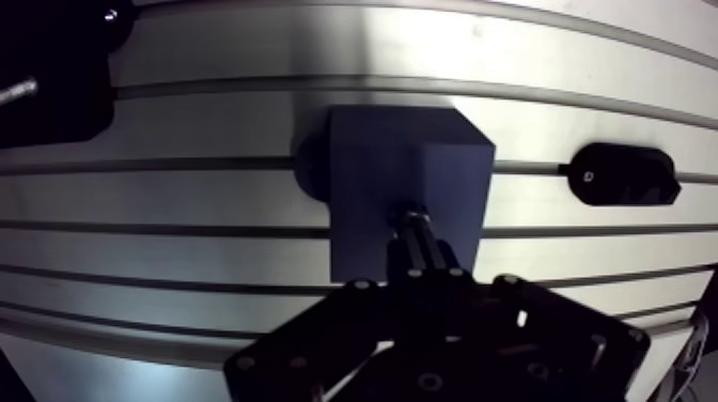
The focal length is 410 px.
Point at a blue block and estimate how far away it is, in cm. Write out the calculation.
Position in the image: (409, 152)
Opposite edges: (330, 194), (487, 192)
Apparent span = √((487 − 330)² + (194 − 192)²) = 157 px
True span ≈ 7.3 cm
Depth = focal length × true span / apparent span = 410 × 7.3 / 157 = 19.1 cm
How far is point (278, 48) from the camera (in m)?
0.22
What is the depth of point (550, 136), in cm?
24.3
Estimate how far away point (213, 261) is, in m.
0.28
